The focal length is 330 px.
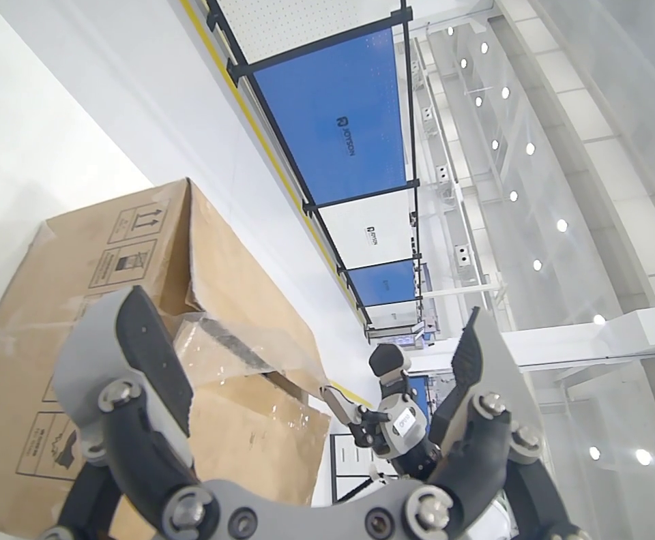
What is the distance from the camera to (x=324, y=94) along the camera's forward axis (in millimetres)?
2244

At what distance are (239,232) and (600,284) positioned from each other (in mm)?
5711

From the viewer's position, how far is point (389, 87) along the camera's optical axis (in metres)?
2.248

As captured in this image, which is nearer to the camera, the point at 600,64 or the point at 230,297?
the point at 230,297

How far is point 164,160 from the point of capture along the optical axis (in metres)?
1.362

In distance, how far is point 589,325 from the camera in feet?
16.191

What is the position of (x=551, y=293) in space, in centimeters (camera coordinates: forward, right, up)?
(584.9, 397.6, -42.1)

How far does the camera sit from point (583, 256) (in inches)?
208.94

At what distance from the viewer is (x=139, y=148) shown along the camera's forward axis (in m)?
1.232

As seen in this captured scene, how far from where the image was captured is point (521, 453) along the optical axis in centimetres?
7.5

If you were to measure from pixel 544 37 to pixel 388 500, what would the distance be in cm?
742.3

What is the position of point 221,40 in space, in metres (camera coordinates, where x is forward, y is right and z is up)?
(1.956, -0.634, 1.370)

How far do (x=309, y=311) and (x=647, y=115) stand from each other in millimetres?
5091

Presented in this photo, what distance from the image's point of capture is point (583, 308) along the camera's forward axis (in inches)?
207.11

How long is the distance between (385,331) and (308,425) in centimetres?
515.4

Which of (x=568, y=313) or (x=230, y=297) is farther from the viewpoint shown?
(x=568, y=313)

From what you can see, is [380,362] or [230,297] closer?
[230,297]

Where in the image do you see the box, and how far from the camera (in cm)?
(3, 371), 19.1 cm
